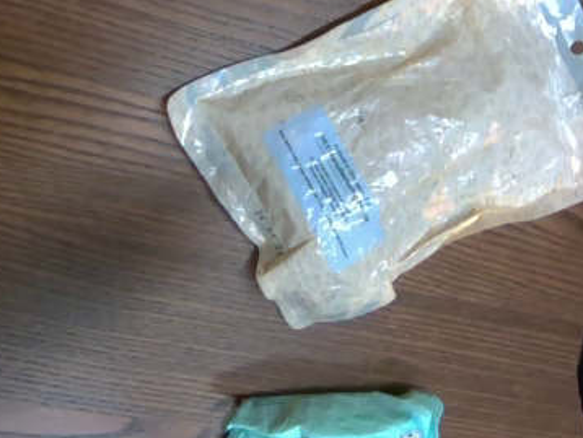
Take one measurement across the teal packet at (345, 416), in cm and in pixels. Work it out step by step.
Real span ≈ 11.3 cm
Edge pixels: (233, 416), (440, 416)
Span in pixels = 440 - 233 = 207 px
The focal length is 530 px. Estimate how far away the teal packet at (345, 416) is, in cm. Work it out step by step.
Depth = focal length × real span / span in pixels = 530 × 11.3 / 207 = 28.9 cm
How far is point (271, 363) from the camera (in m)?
0.286
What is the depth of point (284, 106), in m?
0.264
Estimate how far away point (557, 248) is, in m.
0.322
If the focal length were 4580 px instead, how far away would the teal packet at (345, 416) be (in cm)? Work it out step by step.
Depth = focal length × real span / span in pixels = 4580 × 11.3 / 207 = 250.0 cm
